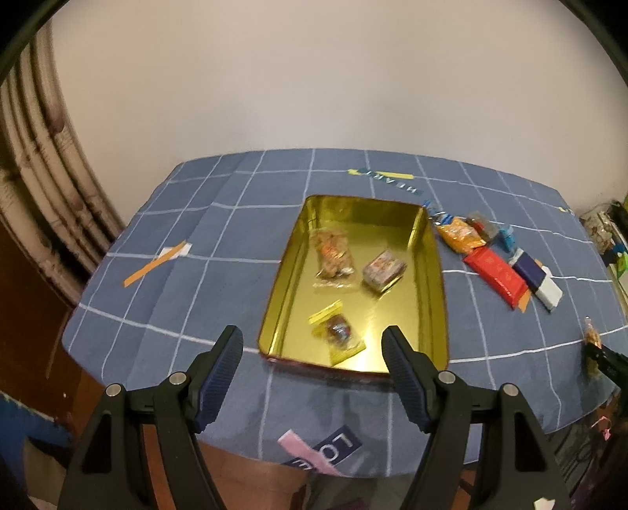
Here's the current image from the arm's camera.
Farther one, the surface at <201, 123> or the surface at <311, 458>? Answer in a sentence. Between the surface at <311, 458> and the surface at <201, 123>, the one that lies farther from the camera is the surface at <201, 123>.
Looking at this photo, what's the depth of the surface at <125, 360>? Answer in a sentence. Along the camera's viewing axis, the surface at <125, 360> is 237 mm out.
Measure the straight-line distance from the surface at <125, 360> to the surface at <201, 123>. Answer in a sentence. The estimated distance from the surface at <201, 123> to the surface at <125, 360> is 577 mm.
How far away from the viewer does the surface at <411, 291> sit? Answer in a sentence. In camera coordinates, the surface at <411, 291> has a depth of 285 mm.
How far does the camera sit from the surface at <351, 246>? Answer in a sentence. In this image, the depth of the surface at <351, 246> is roughly 336 mm.
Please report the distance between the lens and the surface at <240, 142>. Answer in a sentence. Relative to the camera, the surface at <240, 142> sits at a depth of 553 mm.
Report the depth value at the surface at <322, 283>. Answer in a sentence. In this image, the depth of the surface at <322, 283> is roughly 297 mm.
